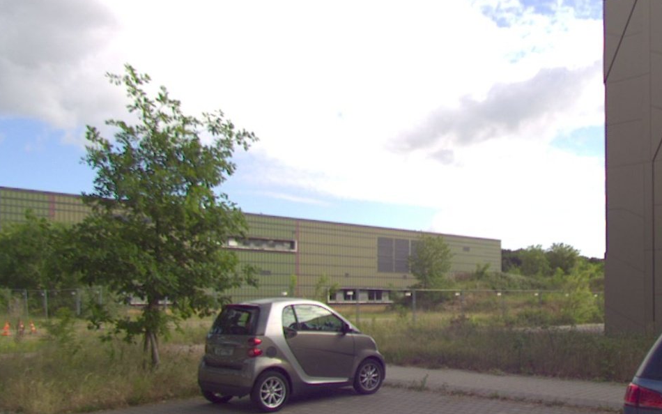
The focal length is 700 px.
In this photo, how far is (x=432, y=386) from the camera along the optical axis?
37.8ft

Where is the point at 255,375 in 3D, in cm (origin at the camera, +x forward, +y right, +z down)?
(958, -101, 223)

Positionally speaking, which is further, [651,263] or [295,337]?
[651,263]

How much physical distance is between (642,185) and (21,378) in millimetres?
15543

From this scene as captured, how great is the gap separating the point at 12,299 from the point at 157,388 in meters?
40.8

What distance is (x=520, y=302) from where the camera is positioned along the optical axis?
6772cm

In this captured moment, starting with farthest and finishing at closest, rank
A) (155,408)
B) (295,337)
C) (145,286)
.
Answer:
1. (145,286)
2. (155,408)
3. (295,337)

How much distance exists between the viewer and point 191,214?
42.1 feet

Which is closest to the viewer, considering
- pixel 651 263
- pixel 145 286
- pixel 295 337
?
pixel 295 337

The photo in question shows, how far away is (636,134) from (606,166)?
4.05 ft

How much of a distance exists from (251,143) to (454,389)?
5.96 m

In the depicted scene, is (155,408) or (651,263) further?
(651,263)

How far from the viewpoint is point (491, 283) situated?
75020mm

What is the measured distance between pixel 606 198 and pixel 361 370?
11.8 m

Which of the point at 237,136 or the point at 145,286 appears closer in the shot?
the point at 145,286

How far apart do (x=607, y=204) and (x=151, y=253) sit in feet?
41.0

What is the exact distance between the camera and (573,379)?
37.6 feet

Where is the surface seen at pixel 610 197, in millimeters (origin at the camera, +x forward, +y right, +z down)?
(19342, 8094, -308)

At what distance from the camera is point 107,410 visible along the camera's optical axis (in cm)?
1069

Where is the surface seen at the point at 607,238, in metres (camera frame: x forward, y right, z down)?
(19.22, 7.97, 0.82)

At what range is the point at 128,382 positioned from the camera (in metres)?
11.2

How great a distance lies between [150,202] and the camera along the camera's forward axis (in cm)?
1292

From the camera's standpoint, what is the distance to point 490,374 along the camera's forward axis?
12.8m
